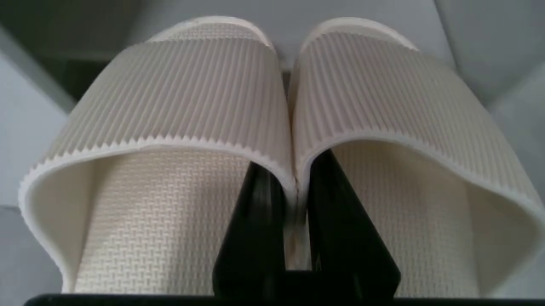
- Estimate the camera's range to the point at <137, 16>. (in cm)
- 22.9 centimetres
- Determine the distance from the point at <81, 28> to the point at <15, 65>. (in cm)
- 11.3 centimetres
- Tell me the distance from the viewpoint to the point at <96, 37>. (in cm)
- 22.5 centimetres
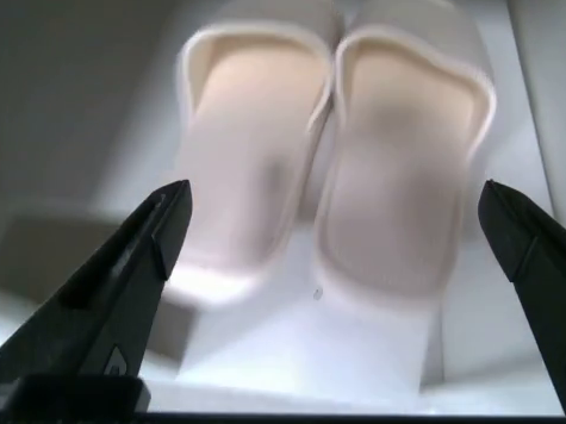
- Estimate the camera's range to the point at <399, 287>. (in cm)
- 17.5 centimetres
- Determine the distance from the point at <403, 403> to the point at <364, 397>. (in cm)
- 3.9 centimetres
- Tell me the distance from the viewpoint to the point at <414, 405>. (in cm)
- 37.4 centimetres
